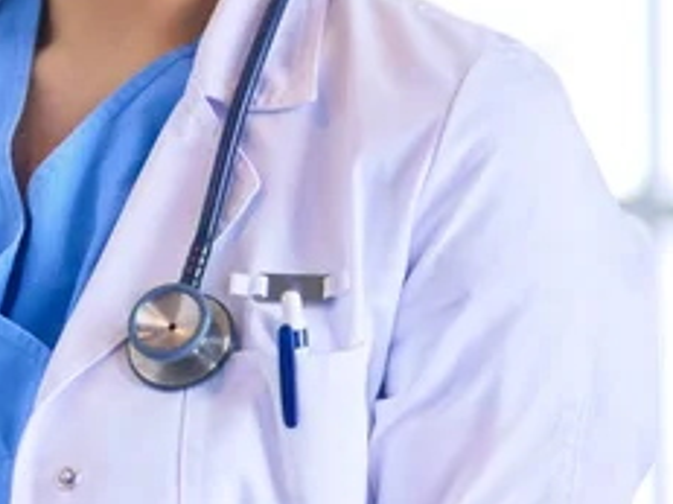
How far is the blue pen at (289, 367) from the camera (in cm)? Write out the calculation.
Opposite edges: (292, 289), (291, 427)
Actual span across the line of sight ≈ 5.6 cm
Span in pixels = √((292 - 291)² + (427 - 289)²) = 138 px
Focal length ≈ 3890 px
Distance = focal length · actual span / span in pixels = 3890 · 5.6 / 138 = 157.9 cm
